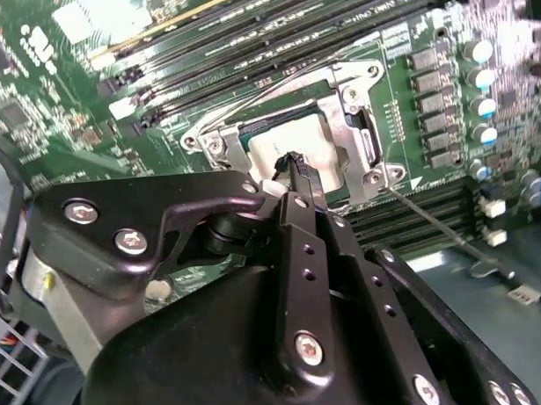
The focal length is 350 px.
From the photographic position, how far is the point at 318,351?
65 mm

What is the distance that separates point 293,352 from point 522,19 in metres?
0.17

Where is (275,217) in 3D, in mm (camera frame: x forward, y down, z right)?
(119, 5, 2)

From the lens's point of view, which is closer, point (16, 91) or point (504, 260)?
point (16, 91)

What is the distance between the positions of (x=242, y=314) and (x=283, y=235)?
0.03 metres

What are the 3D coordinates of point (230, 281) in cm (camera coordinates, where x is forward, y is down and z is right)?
(8.3, 1.9, -0.9)

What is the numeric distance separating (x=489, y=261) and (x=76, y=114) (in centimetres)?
23.7

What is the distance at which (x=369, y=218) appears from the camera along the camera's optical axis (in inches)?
7.86

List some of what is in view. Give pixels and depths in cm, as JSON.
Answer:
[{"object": "motherboard", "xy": [62, 108], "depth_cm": 17.0}, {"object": "socket", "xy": [365, 93], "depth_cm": 16.3}, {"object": "cpu", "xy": [318, 151], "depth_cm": 17.3}, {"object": "thin lever", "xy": [432, 220], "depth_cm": 19.4}]

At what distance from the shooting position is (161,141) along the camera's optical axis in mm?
179

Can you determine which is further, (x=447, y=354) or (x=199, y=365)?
(x=447, y=354)

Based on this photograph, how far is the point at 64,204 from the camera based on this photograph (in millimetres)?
73

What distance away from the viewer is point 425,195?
0.19m

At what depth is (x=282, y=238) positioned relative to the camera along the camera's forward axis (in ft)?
0.32

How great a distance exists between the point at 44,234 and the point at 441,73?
167 millimetres

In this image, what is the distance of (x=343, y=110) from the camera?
16.8 cm

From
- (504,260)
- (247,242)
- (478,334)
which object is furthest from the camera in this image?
(504,260)

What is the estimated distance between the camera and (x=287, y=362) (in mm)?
60
